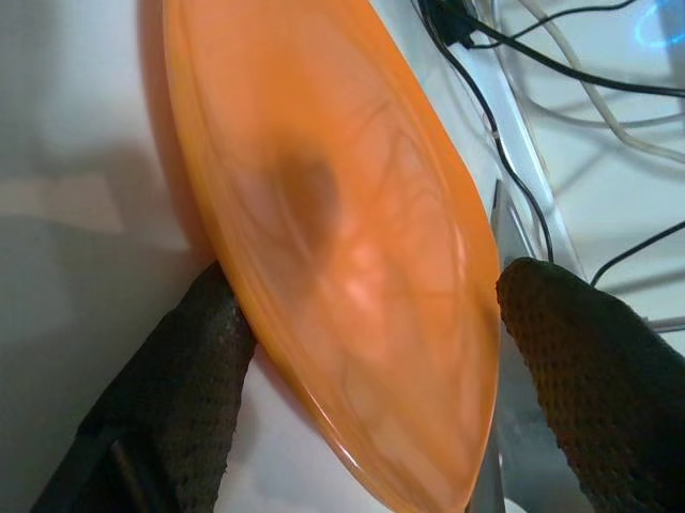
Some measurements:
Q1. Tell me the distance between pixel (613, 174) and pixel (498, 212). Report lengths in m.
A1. 0.199 metres

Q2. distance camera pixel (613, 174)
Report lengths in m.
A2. 0.495 metres

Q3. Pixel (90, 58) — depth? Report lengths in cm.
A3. 8.9 centimetres

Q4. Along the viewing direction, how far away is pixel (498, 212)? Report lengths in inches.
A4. 16.0 inches

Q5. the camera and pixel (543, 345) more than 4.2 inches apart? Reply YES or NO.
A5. NO

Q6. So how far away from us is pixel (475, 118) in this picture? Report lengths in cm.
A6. 45.2 centimetres

